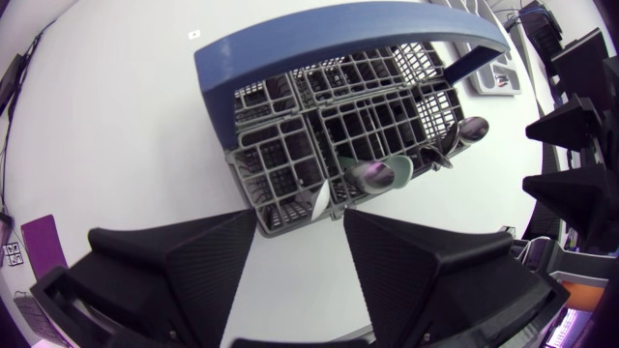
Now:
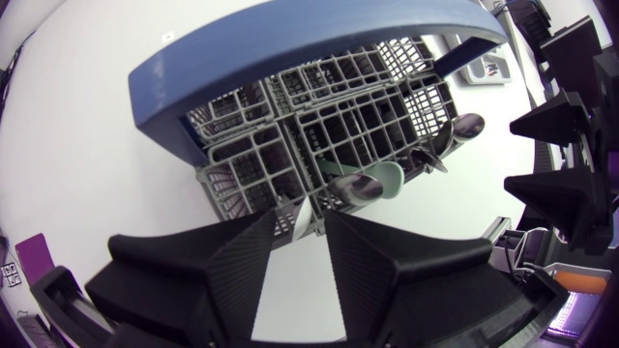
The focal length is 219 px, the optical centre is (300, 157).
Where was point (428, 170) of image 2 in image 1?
[436, 168]
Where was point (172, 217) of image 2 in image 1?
[191, 203]
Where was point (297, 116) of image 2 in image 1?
[319, 110]
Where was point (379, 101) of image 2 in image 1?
[393, 102]
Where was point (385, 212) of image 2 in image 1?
[393, 208]
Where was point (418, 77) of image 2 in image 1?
[429, 83]
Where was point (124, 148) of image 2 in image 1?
[147, 134]
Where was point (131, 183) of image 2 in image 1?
[152, 168]
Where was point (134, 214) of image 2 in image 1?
[153, 198]
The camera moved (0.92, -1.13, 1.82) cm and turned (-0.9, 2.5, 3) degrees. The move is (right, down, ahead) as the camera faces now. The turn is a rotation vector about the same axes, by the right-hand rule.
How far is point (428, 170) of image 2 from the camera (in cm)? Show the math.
In image 1: (436, 168)
Lens distortion: too large to triangulate
Depth: about 15.3 cm
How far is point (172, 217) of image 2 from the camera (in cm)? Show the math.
In image 1: (191, 203)
Lens distortion: too large to triangulate
Depth: about 22.3 cm
